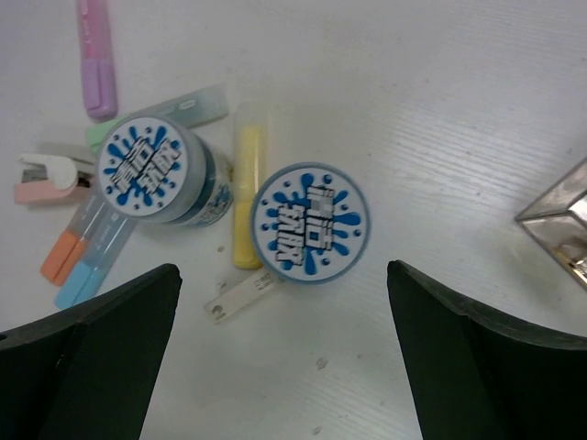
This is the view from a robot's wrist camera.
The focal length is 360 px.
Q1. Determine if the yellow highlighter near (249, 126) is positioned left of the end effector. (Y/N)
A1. Y

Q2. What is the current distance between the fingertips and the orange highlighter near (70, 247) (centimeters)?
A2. 21.1 centimetres

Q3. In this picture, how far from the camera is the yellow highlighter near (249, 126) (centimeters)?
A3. 26.3 centimetres

